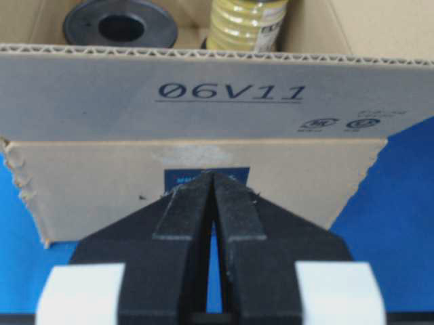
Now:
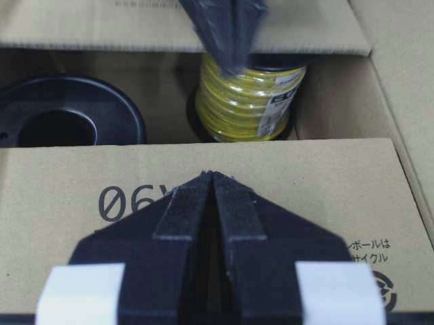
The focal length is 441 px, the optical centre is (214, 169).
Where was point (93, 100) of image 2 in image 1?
[143, 10]
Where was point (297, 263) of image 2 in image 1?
on the gripper
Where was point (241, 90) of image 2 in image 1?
[239, 20]
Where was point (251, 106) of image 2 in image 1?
[246, 35]
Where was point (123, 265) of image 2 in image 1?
on the gripper
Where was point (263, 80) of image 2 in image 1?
[254, 12]
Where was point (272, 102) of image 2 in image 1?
[261, 32]
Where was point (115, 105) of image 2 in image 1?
[157, 14]
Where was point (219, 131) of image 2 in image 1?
hidden
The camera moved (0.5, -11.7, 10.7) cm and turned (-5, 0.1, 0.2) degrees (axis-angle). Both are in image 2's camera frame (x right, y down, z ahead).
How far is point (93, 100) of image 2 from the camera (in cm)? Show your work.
Same point in image 1: (143, 10)
Lens distortion: small
With the camera's turn undone = (143, 10) rotated by (5, -0.1, -0.2) degrees = (139, -35)
Disparity in y = -35 - 100 = -135 px
Pixels from centre = -35 - 169 = -204 px
Depth = (focal length * move down - pixels from centre * move ahead) / disparity = (441 * (-11.7) - (-204) * 10.7) / (-135) = (-5159.7 - (-2182.8)) / (-135) = -2976.9 / (-135) = 22.1 cm
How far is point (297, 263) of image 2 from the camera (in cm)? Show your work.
Same point in image 1: it moves with the camera, so can't triangulate
Estimated depth: about 8.5 cm
